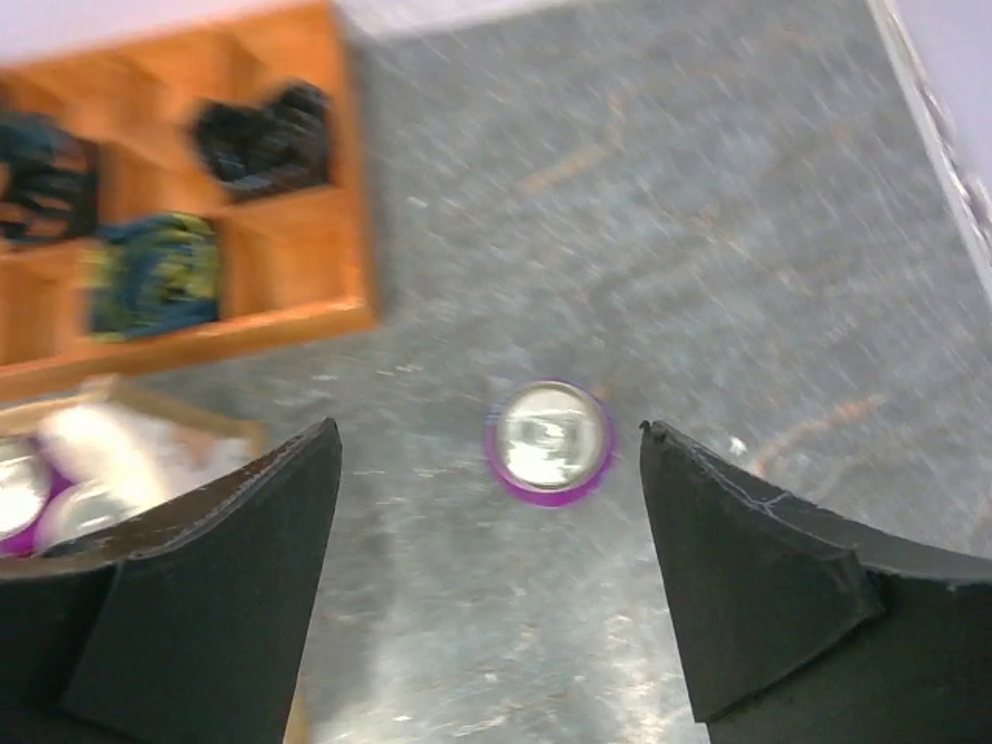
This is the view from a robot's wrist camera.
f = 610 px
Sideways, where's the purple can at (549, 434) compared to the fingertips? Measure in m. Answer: Should be 0.028 meters right.
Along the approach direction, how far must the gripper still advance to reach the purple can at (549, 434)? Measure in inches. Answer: Roughly 3.1 inches.
